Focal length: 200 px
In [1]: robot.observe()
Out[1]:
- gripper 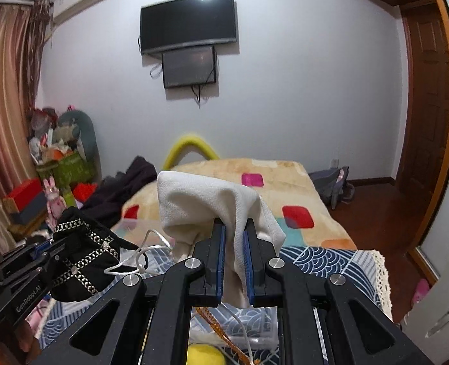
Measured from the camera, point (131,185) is 0.82 metres away.
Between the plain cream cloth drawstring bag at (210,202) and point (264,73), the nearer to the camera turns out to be the plain cream cloth drawstring bag at (210,202).
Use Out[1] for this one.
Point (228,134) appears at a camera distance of 1.53 metres.
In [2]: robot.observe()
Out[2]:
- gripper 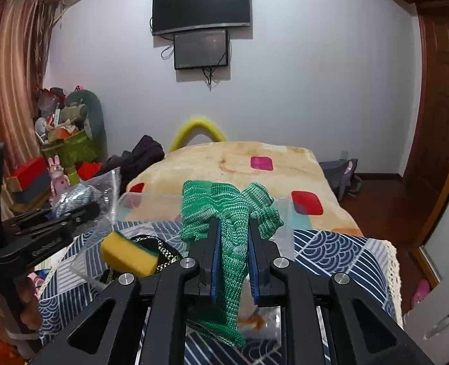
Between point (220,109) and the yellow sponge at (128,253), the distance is 1.41 metres.
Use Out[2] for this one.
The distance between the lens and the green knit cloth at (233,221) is 0.12 metres.
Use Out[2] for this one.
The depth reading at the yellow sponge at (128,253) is 0.19 metres.
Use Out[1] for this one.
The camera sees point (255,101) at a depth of 1.40 metres.
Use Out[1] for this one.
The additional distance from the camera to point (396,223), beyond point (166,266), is 0.88 metres.
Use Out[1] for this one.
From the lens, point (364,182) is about 1.69 metres away.
